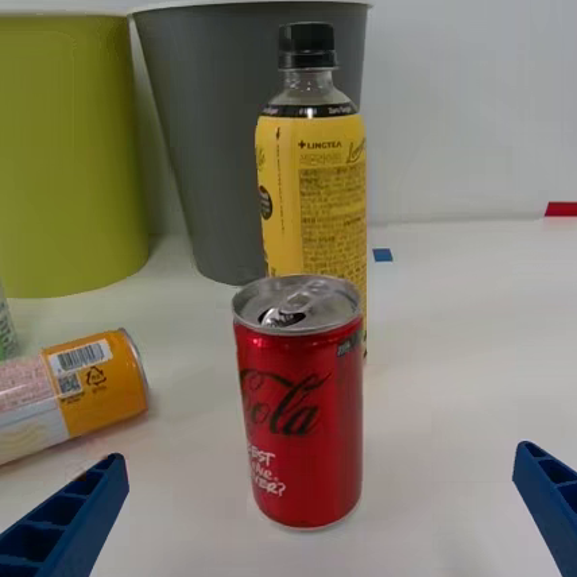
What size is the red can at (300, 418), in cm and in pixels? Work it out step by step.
Real size ~ 11.0 cm
Opposite edges: (295, 277), (305, 529)
Apparent size = sqrt((305 - 295)**2 + (529 - 277)**2) = 252 px
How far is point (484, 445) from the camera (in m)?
0.284
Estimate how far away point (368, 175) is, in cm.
61.6
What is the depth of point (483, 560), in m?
0.221
